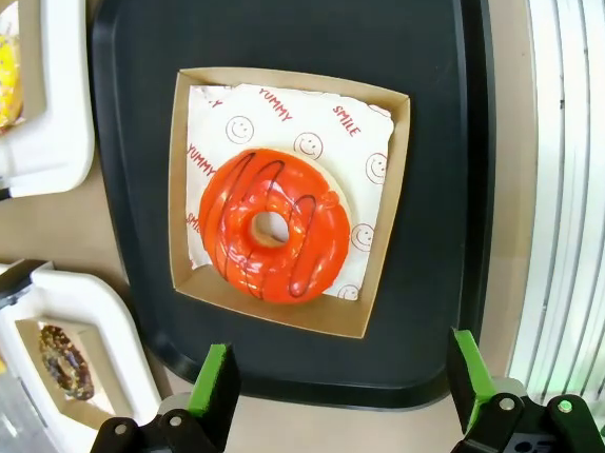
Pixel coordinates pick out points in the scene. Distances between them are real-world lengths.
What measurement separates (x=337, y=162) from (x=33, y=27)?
0.948 feet

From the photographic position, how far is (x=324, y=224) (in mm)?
208

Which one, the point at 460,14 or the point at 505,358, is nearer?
the point at 460,14

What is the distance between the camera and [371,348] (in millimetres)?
264

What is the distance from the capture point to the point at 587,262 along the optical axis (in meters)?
0.204

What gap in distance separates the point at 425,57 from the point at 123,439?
22.8cm

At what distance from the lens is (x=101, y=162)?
0.264 meters

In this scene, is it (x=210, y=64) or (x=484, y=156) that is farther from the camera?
(x=210, y=64)

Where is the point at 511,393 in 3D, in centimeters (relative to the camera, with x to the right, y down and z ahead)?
(5.8, 4.7, 8.8)

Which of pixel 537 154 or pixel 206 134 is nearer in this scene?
pixel 537 154

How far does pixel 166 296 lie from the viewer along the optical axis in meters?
0.298

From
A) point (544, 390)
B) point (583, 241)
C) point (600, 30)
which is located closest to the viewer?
point (600, 30)

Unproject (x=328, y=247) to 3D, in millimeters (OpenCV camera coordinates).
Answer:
(14, 11, 212)

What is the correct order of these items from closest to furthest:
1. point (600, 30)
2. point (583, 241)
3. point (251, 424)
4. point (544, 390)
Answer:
point (600, 30) → point (583, 241) → point (544, 390) → point (251, 424)

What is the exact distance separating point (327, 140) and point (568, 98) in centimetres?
15.2

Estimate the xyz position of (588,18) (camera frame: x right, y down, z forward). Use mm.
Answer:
(173, -128, 160)

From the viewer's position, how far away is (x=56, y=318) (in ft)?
1.127

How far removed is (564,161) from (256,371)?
0.274m

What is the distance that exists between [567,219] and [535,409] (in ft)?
0.555

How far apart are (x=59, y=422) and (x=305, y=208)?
54.1 cm

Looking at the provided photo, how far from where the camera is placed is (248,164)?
0.697 ft

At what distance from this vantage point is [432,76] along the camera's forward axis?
0.661 feet

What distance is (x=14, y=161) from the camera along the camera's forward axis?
0.294m
